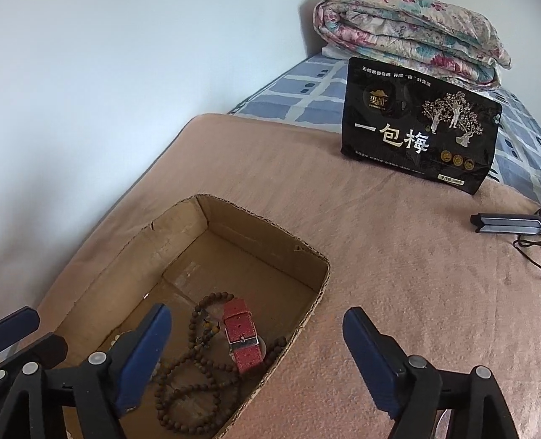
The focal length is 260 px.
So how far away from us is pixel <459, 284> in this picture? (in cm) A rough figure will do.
It's about 23 centimeters away.

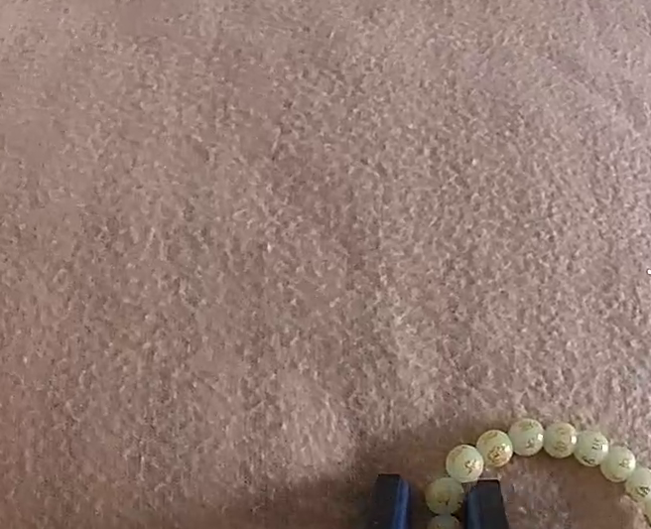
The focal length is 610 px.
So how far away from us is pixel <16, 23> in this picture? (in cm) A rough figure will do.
It's about 16 centimeters away.

